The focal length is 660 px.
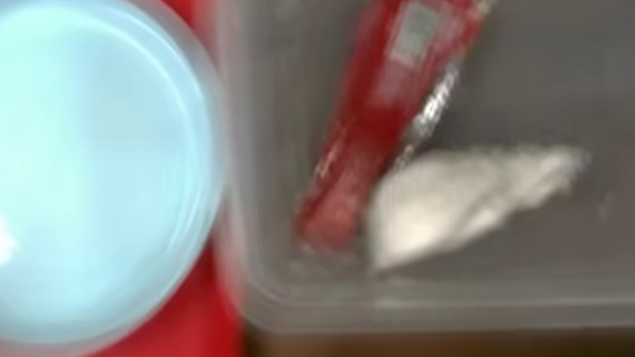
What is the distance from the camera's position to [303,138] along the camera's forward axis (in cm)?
32.0

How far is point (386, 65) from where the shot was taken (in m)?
0.310

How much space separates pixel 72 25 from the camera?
0.323m

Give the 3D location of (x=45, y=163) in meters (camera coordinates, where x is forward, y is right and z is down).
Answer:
(0.320, -0.139, -0.008)

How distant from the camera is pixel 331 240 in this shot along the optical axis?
12.04 inches

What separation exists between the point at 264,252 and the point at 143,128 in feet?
0.283

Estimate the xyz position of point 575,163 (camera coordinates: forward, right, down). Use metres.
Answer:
(0.314, 0.113, -0.007)

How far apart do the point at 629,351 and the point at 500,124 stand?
114 millimetres

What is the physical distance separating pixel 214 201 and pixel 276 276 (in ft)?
0.153

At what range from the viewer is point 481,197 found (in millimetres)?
301

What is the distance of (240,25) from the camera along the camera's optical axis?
0.766ft

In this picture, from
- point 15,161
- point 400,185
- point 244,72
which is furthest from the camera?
point 15,161

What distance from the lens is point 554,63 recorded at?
0.325m

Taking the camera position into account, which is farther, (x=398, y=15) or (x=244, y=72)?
(x=398, y=15)

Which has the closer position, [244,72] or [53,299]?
[244,72]

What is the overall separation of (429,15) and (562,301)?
143 mm

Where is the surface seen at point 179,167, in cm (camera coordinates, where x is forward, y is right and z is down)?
(31.7, -6.8, -0.5)

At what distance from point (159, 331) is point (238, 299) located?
0.152 ft

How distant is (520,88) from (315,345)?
154mm

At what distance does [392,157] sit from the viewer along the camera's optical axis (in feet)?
1.005

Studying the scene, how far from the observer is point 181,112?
12.49 inches

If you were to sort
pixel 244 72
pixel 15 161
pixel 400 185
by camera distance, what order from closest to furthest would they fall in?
pixel 244 72 < pixel 400 185 < pixel 15 161

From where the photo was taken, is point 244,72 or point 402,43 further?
point 402,43
